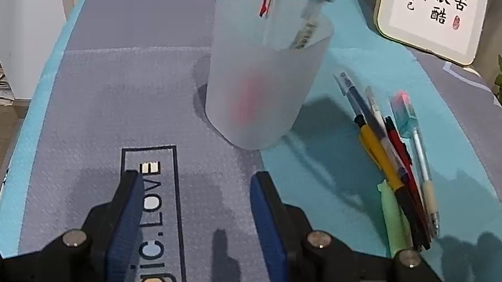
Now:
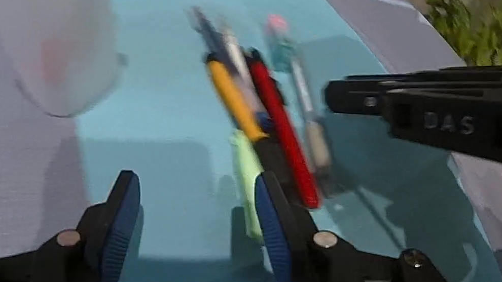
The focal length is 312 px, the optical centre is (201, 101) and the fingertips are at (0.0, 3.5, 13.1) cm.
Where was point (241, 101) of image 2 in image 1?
[387, 158]
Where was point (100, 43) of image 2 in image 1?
[301, 96]
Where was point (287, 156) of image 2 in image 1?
[414, 204]
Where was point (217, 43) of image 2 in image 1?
[363, 108]
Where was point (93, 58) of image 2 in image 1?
[288, 105]
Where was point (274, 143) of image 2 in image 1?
[407, 193]
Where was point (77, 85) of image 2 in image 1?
[270, 125]
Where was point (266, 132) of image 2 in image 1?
[404, 185]
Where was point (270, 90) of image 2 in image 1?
[402, 152]
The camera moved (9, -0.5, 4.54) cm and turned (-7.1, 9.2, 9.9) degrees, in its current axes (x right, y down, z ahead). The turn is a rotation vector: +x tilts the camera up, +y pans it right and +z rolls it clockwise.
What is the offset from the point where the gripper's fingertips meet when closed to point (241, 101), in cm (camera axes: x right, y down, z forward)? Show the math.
In image 1: (387, 158)
Lens distortion: too large to triangulate
Depth ~ 18.8 cm
Right of the camera = (x - centre x) * depth / focal length = (241 - 201) * 18.8 / 312 = 2.4 cm
Down from the camera = (y - centre y) * depth / focal length = (101 - 101) * 18.8 / 312 = 0.0 cm
Offset = (right, down, depth) - fingertips = (2.4, 0.0, 18.8) - (0.0, 3.5, 13.1) = (2.4, -3.5, 5.7) cm
Between the fingers? no
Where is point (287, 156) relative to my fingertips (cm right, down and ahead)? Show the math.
In image 1: (414, 204)
Lens distortion: too large to triangulate
Depth ~ 17.4 cm
Right of the camera ~ 5.0 cm
Down from the camera ~ 3.2 cm
Offset = (right, down, depth) - fingertips = (5.0, 3.2, 17.4) - (0.0, 3.5, 13.1) = (5.0, -0.3, 4.3) cm
Between the fingers? no
